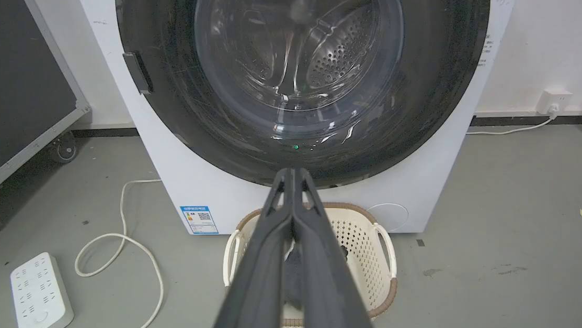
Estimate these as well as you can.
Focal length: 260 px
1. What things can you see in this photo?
A washing machine, basket, power strip, cords, wall outlet and gripper
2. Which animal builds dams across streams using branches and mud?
A beaver
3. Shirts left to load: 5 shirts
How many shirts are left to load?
There are 5 shirts left to load.
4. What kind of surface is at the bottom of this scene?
A gray floor
5. So how far away from us is the white power strip at pixel (41, 296) in this picture? [inches]
23 inches
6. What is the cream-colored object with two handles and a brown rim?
A laundry basket
7. Check whether pixel (445, 272) lies at a greater depth than pixel (132, 253).
no
